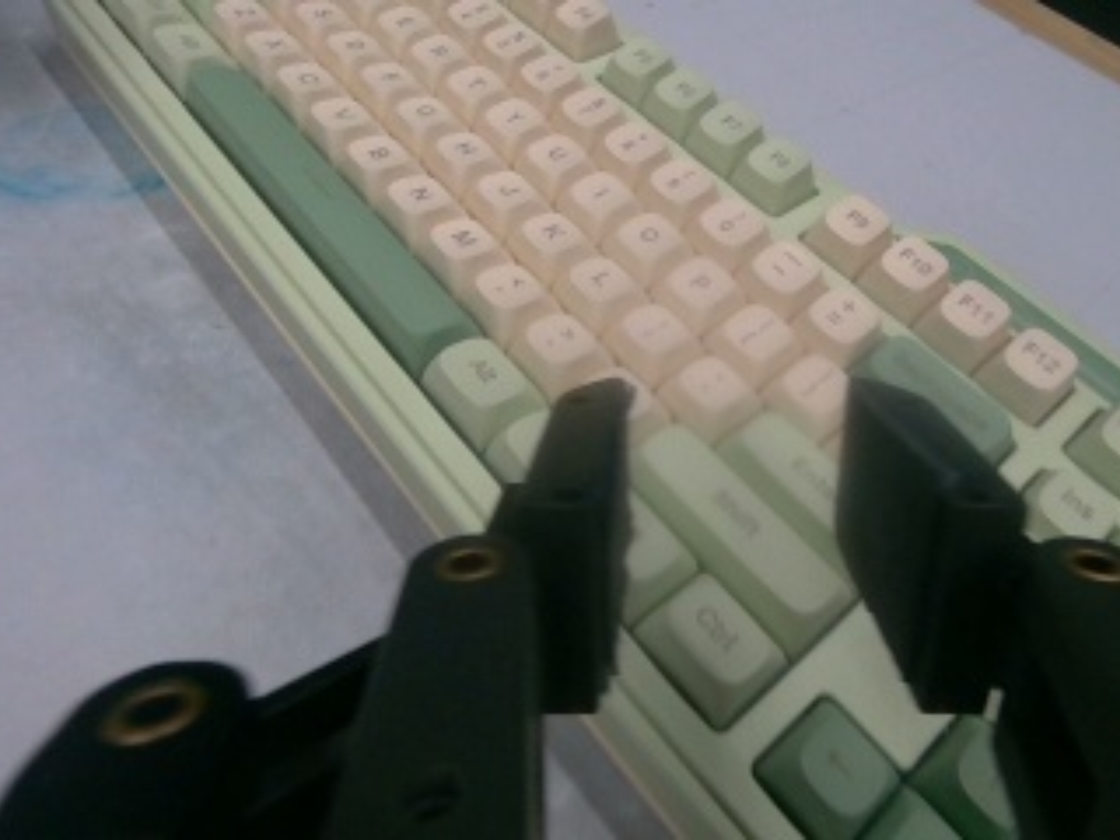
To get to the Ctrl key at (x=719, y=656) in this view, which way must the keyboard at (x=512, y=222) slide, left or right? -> right
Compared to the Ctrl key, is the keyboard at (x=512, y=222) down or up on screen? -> up
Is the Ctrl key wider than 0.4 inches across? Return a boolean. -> true
